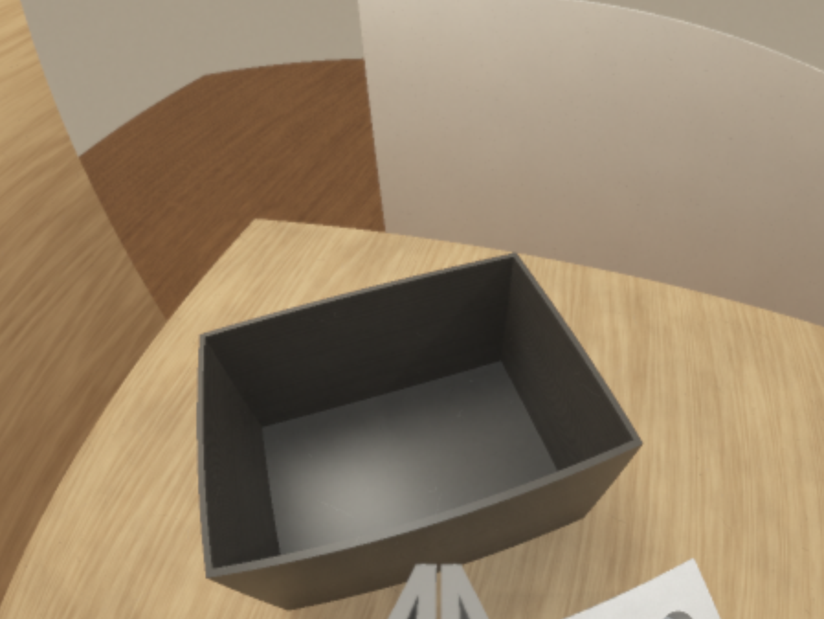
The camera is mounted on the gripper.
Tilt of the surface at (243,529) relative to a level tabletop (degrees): 90
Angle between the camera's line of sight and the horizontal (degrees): 45
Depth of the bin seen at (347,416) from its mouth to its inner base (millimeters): 81
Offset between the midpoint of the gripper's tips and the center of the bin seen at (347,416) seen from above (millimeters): 79
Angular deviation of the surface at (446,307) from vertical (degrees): 0
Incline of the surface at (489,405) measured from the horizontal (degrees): 0
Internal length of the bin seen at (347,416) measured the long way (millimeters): 149
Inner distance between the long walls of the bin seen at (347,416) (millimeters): 104
